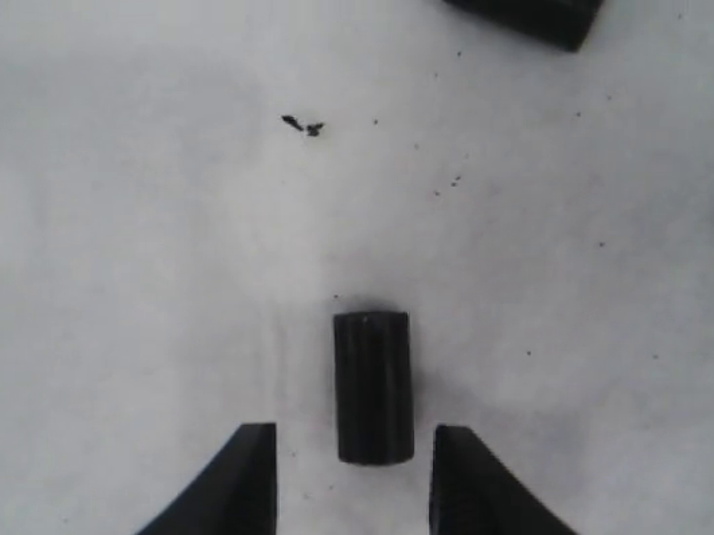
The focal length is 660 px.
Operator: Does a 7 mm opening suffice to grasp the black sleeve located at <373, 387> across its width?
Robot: nope
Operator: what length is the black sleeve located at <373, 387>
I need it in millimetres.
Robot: about 34 mm
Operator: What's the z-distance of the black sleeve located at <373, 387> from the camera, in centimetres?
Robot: about 14.5 cm
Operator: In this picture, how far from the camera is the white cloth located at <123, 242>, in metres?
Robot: about 0.168 m
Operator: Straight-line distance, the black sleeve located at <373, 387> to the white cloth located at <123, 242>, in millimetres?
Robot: about 74 mm
